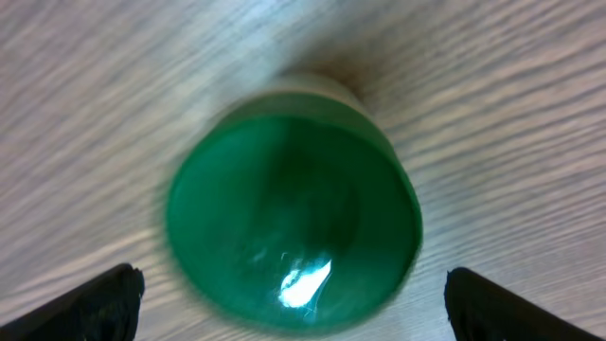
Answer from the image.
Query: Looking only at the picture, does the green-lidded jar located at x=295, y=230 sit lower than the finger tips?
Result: no
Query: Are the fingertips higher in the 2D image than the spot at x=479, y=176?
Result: no
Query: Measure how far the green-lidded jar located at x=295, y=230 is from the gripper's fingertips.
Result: 2.8 centimeters
